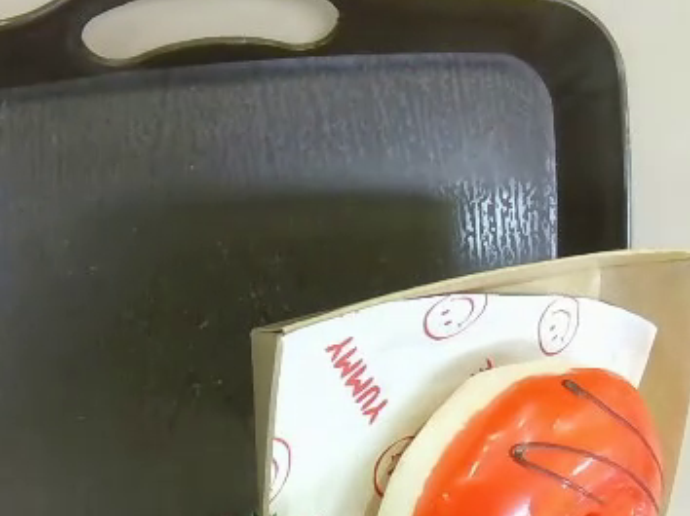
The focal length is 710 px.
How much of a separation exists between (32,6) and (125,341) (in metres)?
0.126

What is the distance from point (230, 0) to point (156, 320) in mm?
115

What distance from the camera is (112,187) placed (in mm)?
235

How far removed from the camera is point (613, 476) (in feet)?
0.502

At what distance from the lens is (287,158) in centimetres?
24.5

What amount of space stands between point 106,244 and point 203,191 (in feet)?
0.127

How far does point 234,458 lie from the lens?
0.836 ft

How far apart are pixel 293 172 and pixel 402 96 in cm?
4.8

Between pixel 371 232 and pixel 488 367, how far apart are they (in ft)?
0.350

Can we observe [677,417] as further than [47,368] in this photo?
No

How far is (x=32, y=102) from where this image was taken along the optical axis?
22.6 cm

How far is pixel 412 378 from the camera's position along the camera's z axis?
0.145 metres

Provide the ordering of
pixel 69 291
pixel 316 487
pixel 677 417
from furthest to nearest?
pixel 69 291 → pixel 677 417 → pixel 316 487

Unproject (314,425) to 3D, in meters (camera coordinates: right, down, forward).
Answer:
(-0.006, 0.033, 0.138)

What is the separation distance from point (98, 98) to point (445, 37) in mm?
123

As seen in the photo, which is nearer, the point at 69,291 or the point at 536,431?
the point at 536,431

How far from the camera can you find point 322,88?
0.244 metres

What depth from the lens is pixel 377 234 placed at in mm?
253

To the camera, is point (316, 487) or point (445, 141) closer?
point (316, 487)

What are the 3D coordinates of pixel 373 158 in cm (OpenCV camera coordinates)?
(1.0, -3.5, 25.0)

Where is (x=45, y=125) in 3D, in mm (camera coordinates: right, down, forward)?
(-102, -48, 228)

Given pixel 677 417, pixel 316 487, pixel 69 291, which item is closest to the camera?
pixel 316 487

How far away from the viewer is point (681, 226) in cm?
27.9
